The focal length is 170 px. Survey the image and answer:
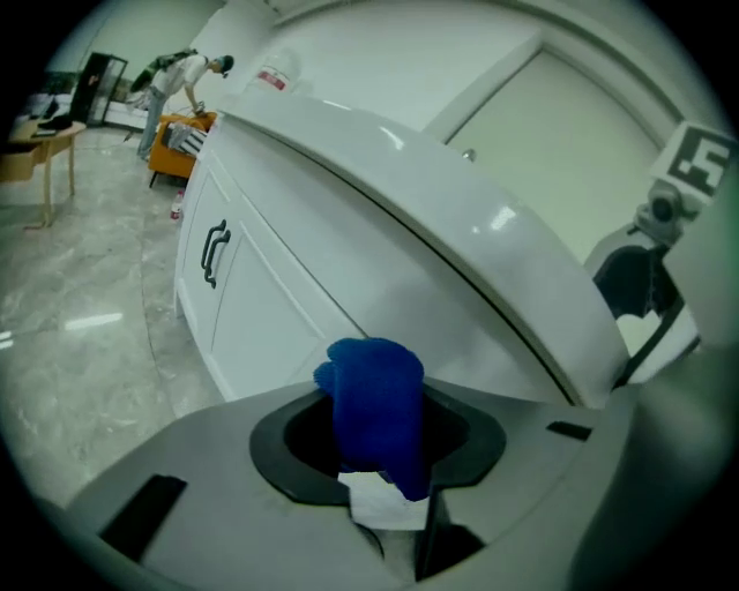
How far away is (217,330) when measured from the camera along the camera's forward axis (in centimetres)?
28.6

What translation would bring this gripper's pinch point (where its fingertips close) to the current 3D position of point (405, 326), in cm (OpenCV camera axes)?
(1.8, -2.9, 2.7)

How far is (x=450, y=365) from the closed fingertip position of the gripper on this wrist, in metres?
0.057

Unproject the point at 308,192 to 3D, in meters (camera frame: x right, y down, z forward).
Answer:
(-0.064, -0.103, 0.154)

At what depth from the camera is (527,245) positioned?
7.0 cm

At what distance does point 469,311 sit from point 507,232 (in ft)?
0.203

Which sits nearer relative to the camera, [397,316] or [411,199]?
[411,199]

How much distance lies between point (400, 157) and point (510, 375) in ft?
0.570

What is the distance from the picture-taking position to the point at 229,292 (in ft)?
0.786

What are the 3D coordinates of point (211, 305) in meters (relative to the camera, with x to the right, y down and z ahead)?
(-0.323, 0.020, 0.278)

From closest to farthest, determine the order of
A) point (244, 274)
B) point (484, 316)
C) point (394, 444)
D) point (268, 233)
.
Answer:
1. point (394, 444)
2. point (484, 316)
3. point (268, 233)
4. point (244, 274)

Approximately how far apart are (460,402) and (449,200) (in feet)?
0.327

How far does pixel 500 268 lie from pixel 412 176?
0.069 m

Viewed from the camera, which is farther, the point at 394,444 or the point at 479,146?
the point at 479,146

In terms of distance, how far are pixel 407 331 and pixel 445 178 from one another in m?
0.110

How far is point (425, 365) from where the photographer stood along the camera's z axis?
135 millimetres

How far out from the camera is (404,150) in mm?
86

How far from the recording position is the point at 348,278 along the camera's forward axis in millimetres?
150

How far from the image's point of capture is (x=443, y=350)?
128mm

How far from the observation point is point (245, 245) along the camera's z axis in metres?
0.205

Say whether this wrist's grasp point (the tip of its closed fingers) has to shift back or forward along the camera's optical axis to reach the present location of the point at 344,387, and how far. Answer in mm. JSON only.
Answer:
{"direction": "back", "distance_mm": 40}

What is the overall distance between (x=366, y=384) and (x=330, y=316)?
0.340ft

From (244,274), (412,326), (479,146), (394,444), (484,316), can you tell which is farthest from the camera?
(479,146)

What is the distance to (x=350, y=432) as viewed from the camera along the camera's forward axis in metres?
0.070

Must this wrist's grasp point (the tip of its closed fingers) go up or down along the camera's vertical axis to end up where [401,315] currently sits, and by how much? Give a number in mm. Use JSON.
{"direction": "up", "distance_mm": 37}

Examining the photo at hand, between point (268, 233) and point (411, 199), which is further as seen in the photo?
point (268, 233)

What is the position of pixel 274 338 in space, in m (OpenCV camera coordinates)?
(-0.127, 0.056, 0.204)
